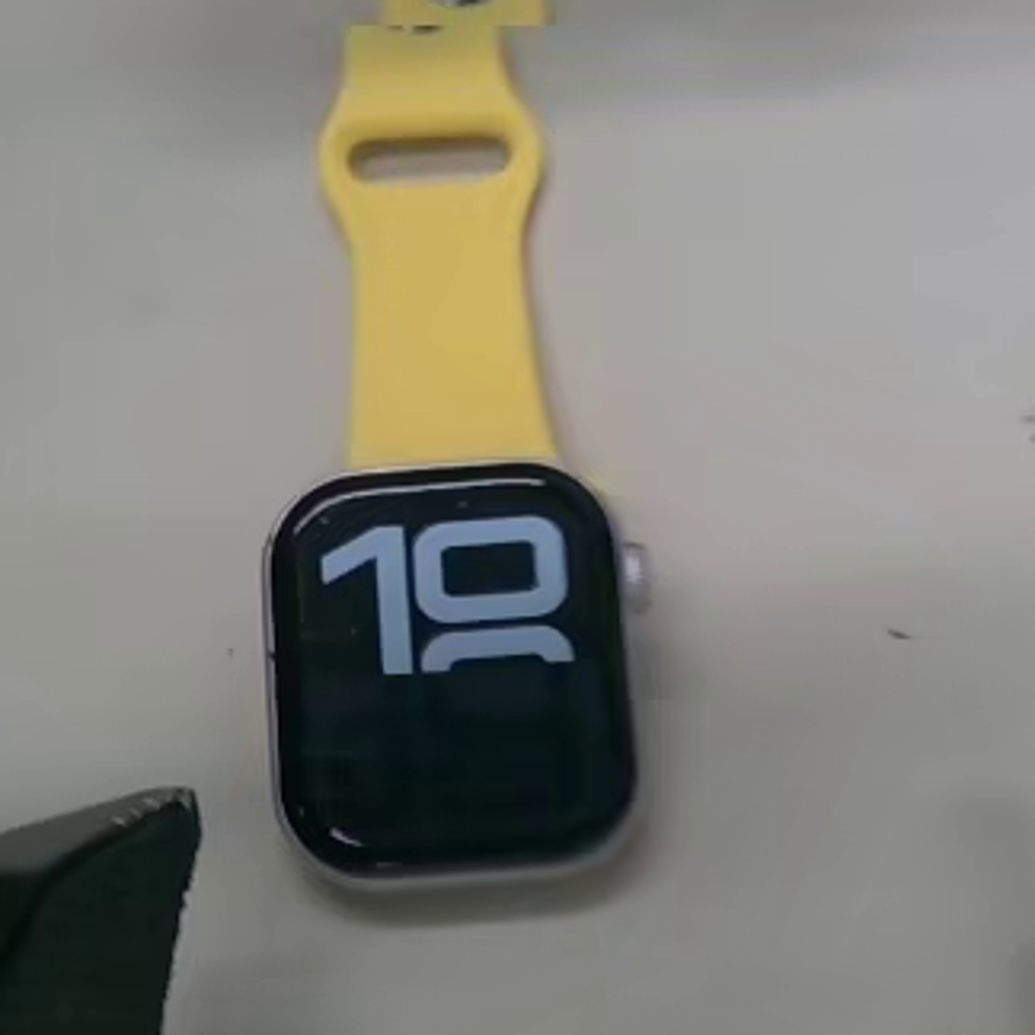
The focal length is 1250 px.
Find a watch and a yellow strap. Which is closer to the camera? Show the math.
Watch: at (452, 586), depth ≈ 11.2 cm
Yellow strap: at (436, 244), depth ≈ 14.7 cm
Depths: 11.2 < 14.7
Closer to the camera: watch
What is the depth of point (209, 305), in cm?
14.8
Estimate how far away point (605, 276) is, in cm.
14.7
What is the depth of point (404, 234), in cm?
14.7
